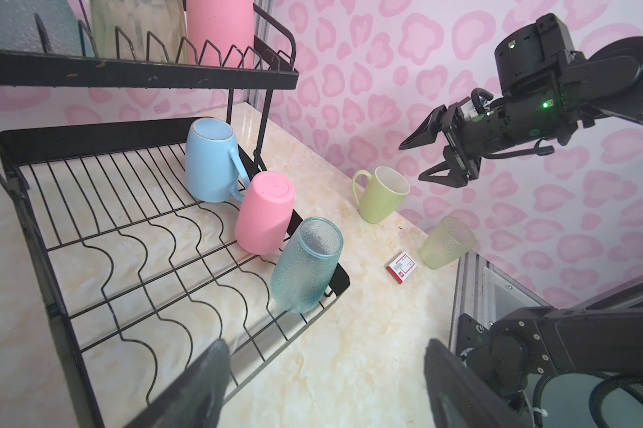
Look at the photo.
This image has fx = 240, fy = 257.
Prompt: Which side of the fingers is the light blue mug on, and how far over, in millimetres?
Response: Probably 171mm to the left.

Prompt: Could you estimate how far the small red-and-white box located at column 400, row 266 is from the fingertips of the gripper, in millimetres?
Response: Around 425mm to the small red-and-white box.

Prompt: Relative to the gripper, how far over to the left or right is the teal tumbler, in millimetres?
Response: 22mm to the left, roughly.

Prompt: Along the gripper's pointing direction, would the teal tumbler lie beyond a 85mm advance? Reply YES or NO.
Response: YES

